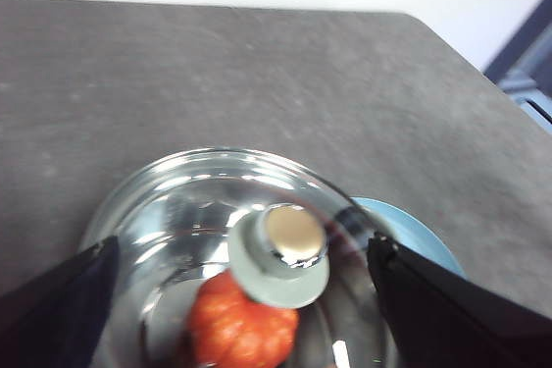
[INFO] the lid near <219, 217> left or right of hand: left
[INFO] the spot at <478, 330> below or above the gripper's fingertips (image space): below
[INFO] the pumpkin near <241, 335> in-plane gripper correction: left 0.3 cm, down 14.0 cm
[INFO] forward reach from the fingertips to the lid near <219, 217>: 22.8 cm
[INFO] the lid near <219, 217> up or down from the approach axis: down
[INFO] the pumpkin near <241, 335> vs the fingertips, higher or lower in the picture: lower
